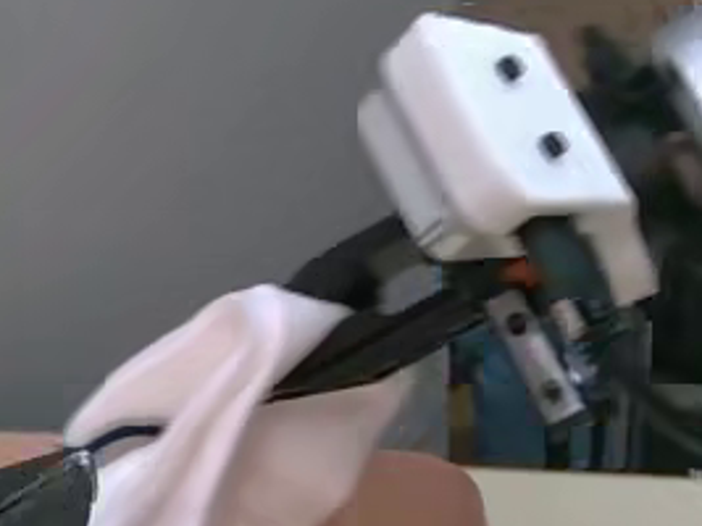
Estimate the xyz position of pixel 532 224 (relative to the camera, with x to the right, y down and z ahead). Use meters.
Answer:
(0.036, -0.007, 0.212)

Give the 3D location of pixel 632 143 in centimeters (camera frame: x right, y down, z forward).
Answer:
(7.3, -3.1, 27.7)

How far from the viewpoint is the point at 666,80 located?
0.272m

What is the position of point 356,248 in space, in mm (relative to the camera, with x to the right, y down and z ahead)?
(1, -3, 268)

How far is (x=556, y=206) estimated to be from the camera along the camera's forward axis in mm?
208

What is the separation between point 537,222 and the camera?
0.694 ft

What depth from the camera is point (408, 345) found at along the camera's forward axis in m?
0.264

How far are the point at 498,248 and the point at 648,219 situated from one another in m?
0.083

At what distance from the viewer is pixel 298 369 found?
270 millimetres

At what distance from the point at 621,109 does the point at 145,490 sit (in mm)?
158

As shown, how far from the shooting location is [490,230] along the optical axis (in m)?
0.208

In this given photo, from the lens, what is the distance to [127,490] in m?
0.258

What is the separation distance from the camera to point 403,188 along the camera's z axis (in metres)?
0.224

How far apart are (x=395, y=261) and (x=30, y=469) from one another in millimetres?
176

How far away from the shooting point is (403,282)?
279 mm
